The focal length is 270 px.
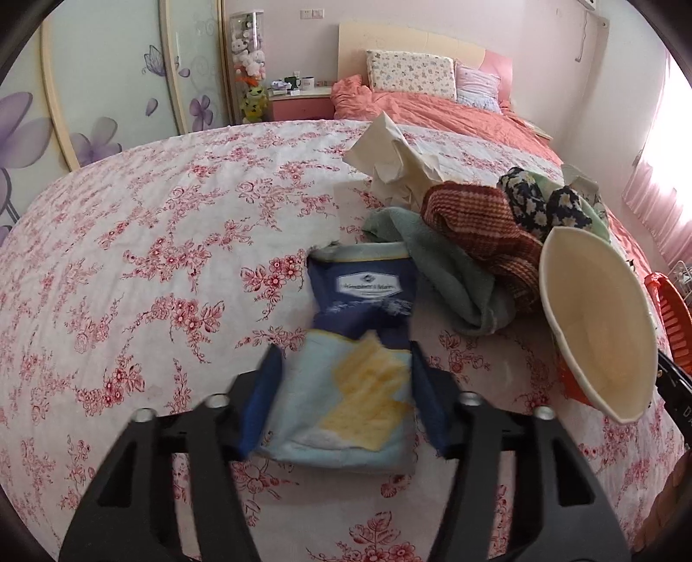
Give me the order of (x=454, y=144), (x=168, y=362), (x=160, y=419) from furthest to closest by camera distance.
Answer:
(x=454, y=144) > (x=168, y=362) > (x=160, y=419)

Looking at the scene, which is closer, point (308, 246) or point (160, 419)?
point (160, 419)

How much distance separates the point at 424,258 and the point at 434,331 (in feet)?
0.132

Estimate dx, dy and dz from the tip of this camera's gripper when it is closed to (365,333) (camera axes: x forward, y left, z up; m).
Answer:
(-0.019, -0.009, 0.013)

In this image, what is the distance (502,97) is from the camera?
5.172ft

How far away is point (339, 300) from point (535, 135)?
84.26 inches

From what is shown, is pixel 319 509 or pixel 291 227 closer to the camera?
pixel 319 509

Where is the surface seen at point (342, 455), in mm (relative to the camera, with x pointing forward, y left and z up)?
(82, 1, -62)

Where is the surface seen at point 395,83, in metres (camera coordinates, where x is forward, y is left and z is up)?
(1.444, -0.355, 1.374)

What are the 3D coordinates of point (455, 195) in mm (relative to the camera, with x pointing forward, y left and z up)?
(108, -50, 39)

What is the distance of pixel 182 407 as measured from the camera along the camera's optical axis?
0.104 metres

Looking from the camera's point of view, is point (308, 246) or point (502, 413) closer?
point (502, 413)

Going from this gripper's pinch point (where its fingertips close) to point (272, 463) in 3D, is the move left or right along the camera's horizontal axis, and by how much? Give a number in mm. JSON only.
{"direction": "left", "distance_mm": 31}

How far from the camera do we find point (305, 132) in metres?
0.306

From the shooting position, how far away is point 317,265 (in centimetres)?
13.9

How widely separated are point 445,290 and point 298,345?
0.082 metres

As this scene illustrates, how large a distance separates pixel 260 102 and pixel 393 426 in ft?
7.024

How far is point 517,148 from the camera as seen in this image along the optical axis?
3.643ft

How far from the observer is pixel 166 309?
0.137m

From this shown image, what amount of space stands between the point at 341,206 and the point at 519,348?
0.532ft

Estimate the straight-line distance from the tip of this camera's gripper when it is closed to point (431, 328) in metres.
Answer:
0.050

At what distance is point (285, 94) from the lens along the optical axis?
4.842 ft

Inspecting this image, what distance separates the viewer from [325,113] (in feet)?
5.087

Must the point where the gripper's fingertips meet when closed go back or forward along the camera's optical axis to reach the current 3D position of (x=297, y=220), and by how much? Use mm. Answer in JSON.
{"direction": "forward", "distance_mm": 61}

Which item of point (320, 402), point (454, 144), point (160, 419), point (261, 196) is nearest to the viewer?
point (160, 419)

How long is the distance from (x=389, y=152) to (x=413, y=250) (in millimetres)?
73

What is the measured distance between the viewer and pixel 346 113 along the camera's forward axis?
3.804ft
